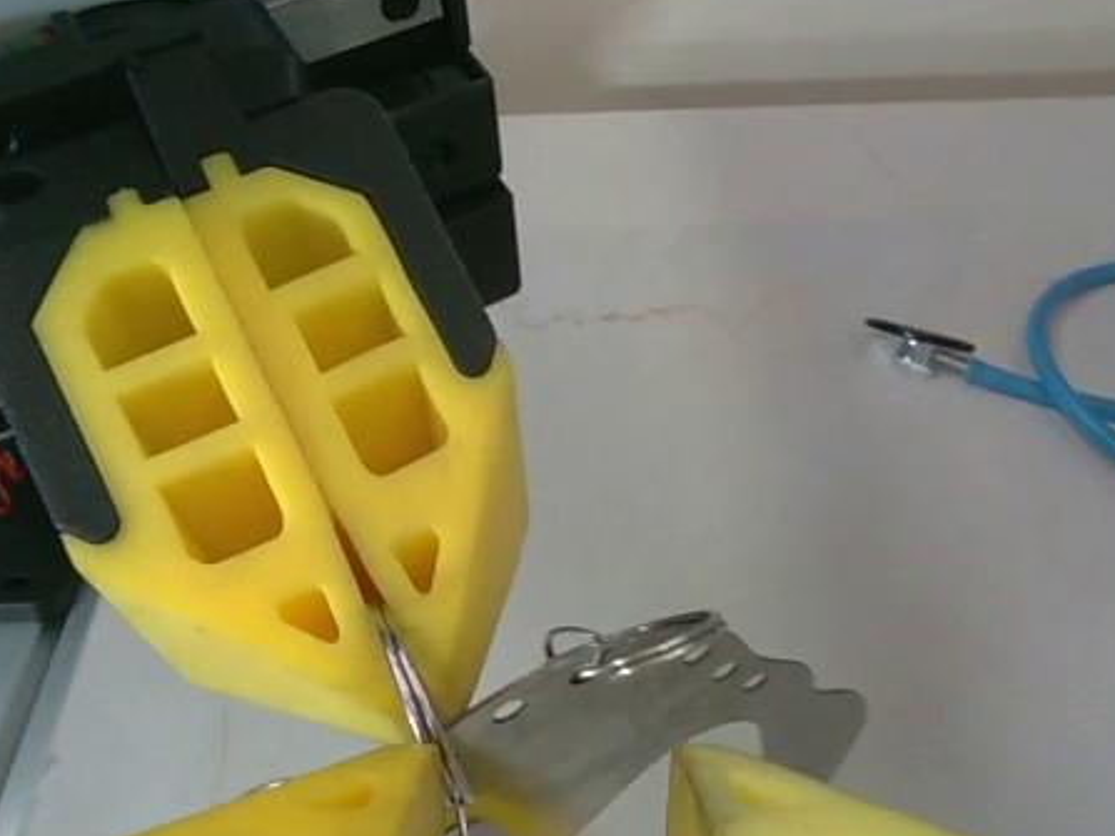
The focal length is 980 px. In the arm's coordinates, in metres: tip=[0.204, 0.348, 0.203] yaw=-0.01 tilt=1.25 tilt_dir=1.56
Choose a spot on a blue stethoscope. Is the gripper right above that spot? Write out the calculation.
Blue stethoscope: at (924, 350)
Where the gripper would land: below the picture
Gap right in the picture ≈ 0.154 m
Gap up in the picture ≈ 0.279 m
Picture right, in the arm's axes = (cos(yaw), sin(yaw)) = (cos(-0.01), sin(-0.01)) = (1.000, -0.010)
Picture up, in the arm's axes = (-sin(yaw), cos(yaw)) = (0.010, 1.000)
Move = gap right × picture right + gap up × picture up = 0.154 × (1.000, -0.010) + 0.279 × (0.010, 1.000) = (0.157, 0.277) m
Goal = tip + move = (0.204, 0.348) + (0.157, 0.277) = (0.361, 0.625) m
Length of the move = √(0.157² + 0.277²) = 0.318 m
Lined up (within 0.02 m)? 0.318 ≥ 0.02, so no
